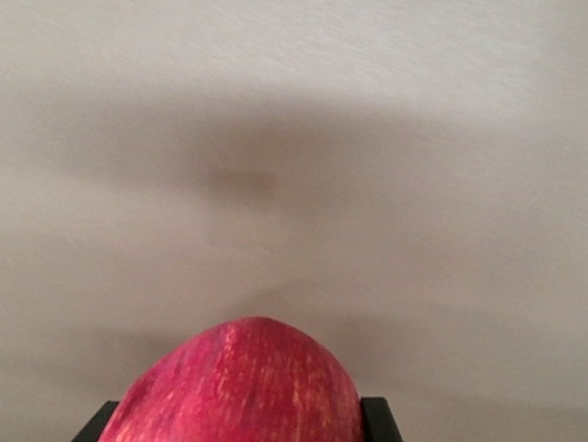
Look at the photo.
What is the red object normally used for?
Eating
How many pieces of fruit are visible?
Just one
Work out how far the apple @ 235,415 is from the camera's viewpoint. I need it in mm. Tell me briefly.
From the lens, the apple @ 235,415 is about 102 mm away.
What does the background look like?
It is a plain, pale greyish-beige surface with soft shadows on it.
